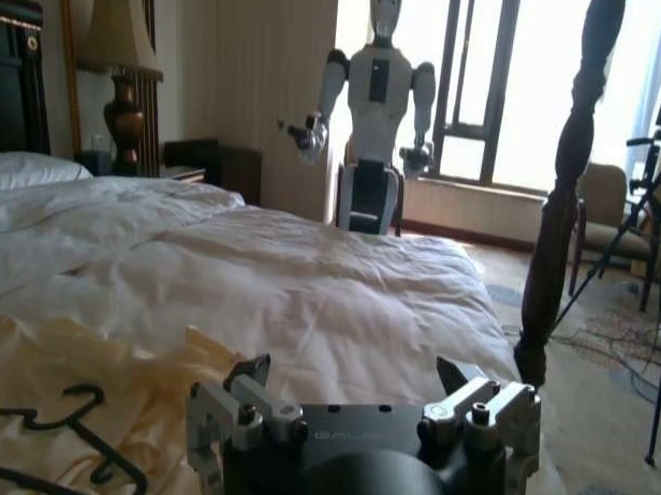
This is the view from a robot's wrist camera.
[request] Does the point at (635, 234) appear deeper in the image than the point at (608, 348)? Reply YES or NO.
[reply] YES.
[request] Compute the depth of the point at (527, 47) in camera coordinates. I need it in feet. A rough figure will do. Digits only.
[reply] 13
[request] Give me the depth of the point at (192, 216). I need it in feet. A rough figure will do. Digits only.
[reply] 4
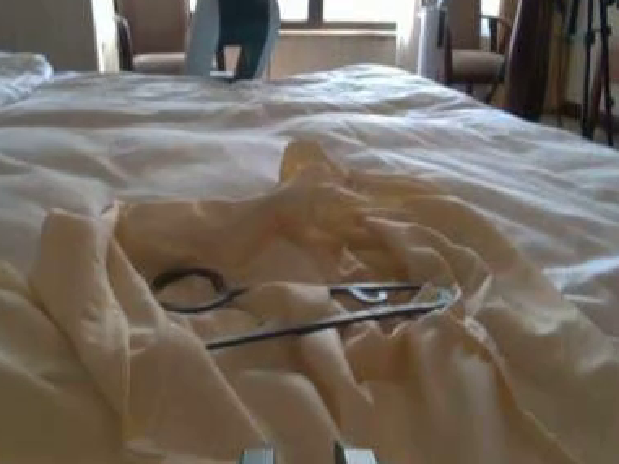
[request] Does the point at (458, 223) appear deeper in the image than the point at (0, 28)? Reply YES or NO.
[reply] NO.
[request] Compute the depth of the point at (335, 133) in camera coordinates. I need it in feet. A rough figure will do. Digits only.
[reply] 3
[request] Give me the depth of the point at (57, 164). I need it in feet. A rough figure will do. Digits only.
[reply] 2
